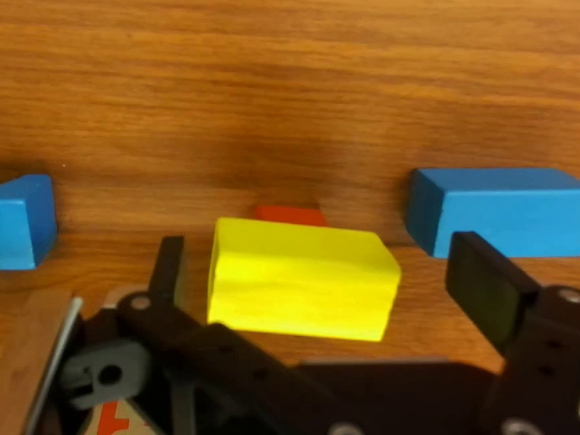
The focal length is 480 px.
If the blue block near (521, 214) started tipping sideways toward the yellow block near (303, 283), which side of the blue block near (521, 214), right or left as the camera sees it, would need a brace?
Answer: Left
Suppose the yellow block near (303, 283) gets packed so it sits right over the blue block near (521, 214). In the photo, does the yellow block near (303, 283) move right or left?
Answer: Right
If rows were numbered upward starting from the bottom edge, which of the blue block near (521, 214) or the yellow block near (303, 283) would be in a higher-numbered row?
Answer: The blue block
